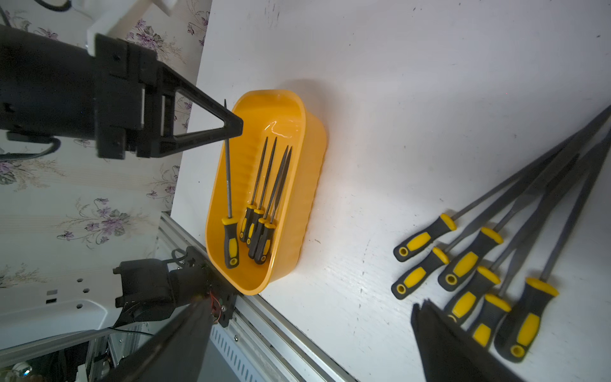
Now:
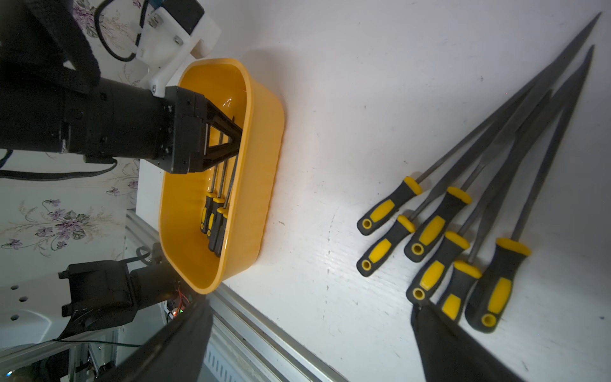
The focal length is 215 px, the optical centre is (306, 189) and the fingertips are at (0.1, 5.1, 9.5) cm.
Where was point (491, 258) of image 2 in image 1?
[520, 295]
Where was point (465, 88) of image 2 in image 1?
[499, 142]
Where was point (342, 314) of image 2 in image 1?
[373, 332]
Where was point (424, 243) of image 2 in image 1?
[458, 275]
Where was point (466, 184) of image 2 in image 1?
[498, 226]
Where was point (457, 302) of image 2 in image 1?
[487, 331]
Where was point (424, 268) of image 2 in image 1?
[456, 297]
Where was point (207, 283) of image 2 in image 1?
[253, 286]
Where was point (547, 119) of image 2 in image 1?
[574, 179]
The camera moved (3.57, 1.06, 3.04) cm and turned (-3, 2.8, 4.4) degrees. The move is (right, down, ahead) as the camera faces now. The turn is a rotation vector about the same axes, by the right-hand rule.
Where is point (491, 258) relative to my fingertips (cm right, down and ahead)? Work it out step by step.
In image 1: (520, 295)
Lens distortion: small
Without the rotation = (520, 295) rotated by (3, -2.8, -4.4) degrees = (502, 262)
Disparity in x = 502 - 491 = 11 px
Pixels from centre = 502 - 306 = 196 px
Depth = (focal length · move right - pixels from centre · move ahead) / disparity = (215 · 3.57 - 196 · 3.04) / 11 = (767.55 - 595.84) / 11 = 171.71 / 11 = 15.6 cm
Right of the camera ≈ 13.5 cm
Down from the camera ≈ 4.7 cm
From the fingertips = (right, down, depth) - fingertips = (13.5, 4.7, 15.6) - (0.1, 5.1, 9.5) = (13.4, -0.4, 6.1) cm
Between the fingers? no
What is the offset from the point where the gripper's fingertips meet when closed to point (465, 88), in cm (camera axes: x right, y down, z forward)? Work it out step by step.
In image 1: (499, 142)
Lens distortion: small, but non-square pixels can throw off triangulation
Depth ≈ 16.2 cm
Right of the camera ≈ 12.0 cm
Down from the camera ≈ -7.2 cm
From the fingertips = (right, down, depth) - fingertips = (12.0, -7.2, 16.2) - (0.1, 5.1, 9.5) = (11.9, -12.3, 6.7) cm
Between the fingers? no
